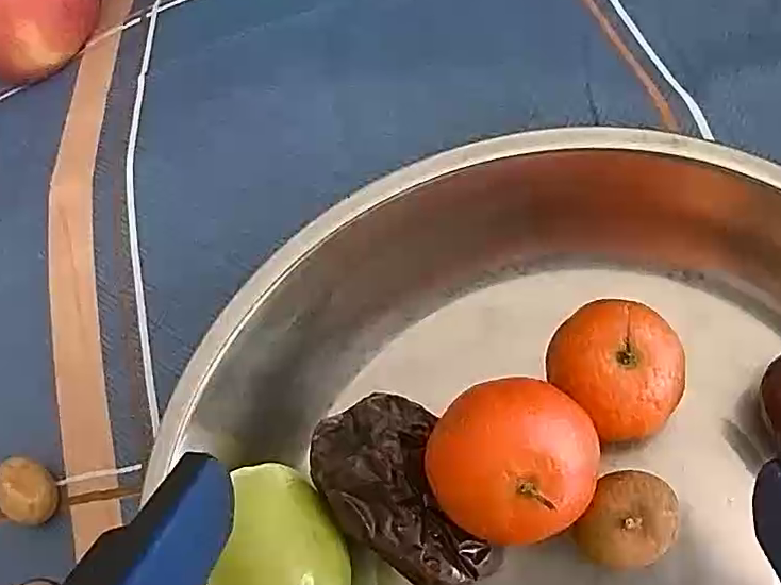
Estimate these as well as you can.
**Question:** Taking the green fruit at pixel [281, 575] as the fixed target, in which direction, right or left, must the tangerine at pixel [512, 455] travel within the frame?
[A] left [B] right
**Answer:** [A]

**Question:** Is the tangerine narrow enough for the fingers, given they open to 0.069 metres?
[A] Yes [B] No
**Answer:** [A]

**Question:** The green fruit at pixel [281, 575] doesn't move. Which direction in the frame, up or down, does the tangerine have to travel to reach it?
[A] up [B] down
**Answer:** [B]

